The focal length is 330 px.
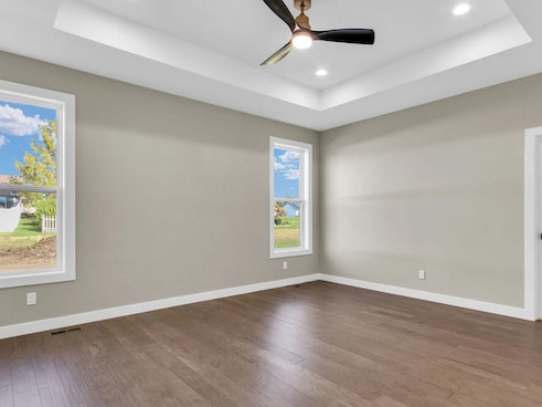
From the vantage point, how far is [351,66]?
4.36 metres

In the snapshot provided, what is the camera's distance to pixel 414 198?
4.85 meters

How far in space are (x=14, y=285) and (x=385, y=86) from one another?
15.6 ft

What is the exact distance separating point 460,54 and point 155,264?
14.4ft

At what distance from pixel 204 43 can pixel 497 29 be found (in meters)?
3.10

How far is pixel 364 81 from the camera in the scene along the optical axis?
454 centimetres

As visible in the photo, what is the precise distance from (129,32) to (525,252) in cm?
496

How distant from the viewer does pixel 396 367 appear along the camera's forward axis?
2609mm

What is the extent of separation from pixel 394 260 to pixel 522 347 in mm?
2224

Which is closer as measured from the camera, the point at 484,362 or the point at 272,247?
the point at 484,362

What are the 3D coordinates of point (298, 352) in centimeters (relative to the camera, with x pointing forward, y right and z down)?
(296, 25, 133)

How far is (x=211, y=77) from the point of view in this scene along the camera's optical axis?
4069mm

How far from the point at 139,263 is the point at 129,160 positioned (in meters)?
1.29

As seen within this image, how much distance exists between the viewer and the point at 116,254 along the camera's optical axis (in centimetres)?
412

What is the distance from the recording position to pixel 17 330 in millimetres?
3491

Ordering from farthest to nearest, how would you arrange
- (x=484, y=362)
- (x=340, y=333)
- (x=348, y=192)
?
(x=348, y=192) → (x=340, y=333) → (x=484, y=362)

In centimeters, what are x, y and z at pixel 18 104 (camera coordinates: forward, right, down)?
(368, -264, -104)

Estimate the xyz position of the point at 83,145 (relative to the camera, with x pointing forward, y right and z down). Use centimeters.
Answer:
(393, -212, -66)

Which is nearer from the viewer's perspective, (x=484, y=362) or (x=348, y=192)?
(x=484, y=362)

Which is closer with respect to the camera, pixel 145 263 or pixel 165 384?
pixel 165 384

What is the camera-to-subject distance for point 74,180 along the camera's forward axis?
151 inches

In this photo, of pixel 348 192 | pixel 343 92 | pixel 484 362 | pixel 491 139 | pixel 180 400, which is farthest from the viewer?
pixel 348 192

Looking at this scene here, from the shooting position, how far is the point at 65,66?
3.83 metres
